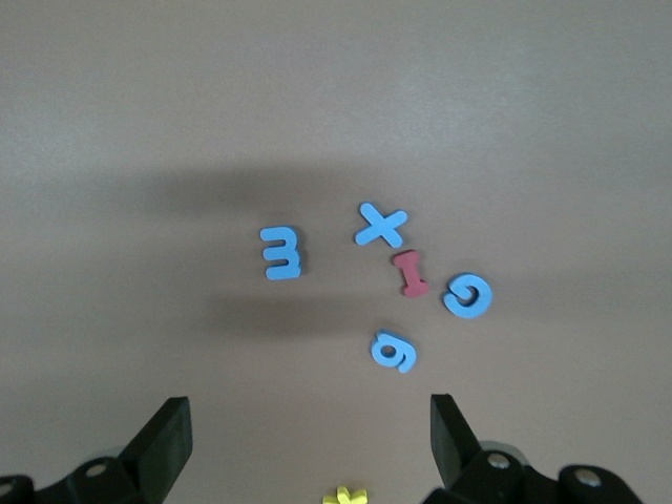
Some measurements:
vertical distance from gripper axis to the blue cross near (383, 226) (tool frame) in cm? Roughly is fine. 7 centimeters up
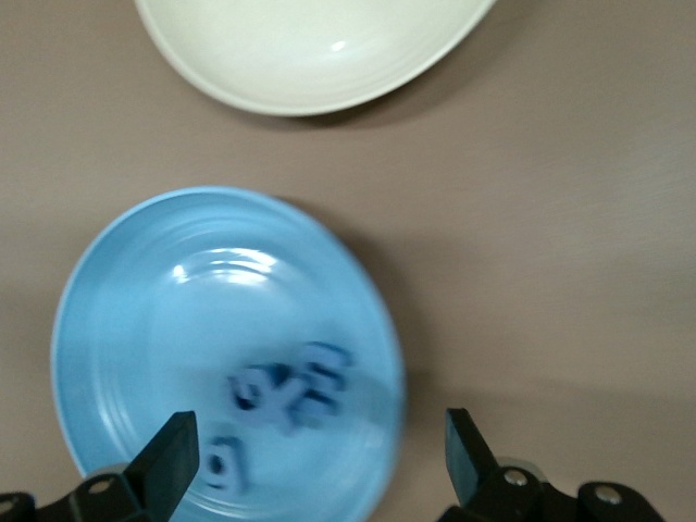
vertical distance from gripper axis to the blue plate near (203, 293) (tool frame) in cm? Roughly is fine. 3 centimeters up
